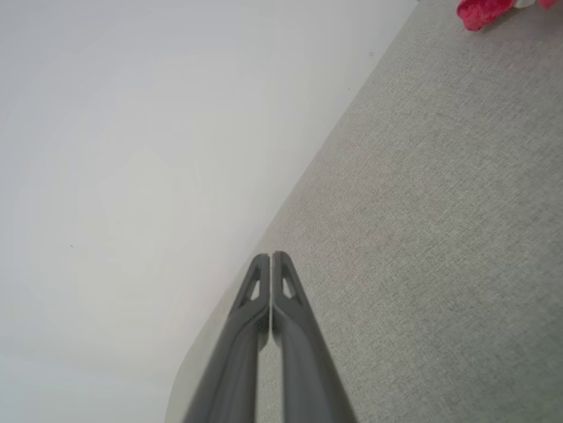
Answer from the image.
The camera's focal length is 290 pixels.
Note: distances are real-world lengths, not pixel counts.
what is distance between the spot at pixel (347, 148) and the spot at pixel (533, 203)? about 0.199 m
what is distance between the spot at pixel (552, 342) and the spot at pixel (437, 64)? about 0.220 m
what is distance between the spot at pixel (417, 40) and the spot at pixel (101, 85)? about 0.424 m
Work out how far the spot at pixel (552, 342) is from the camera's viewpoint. about 0.121 m
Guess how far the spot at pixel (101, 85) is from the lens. about 0.412 m
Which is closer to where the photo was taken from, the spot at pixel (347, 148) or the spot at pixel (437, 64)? the spot at pixel (437, 64)
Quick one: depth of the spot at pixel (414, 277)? about 0.184 m
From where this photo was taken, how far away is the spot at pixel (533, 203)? about 0.144 m
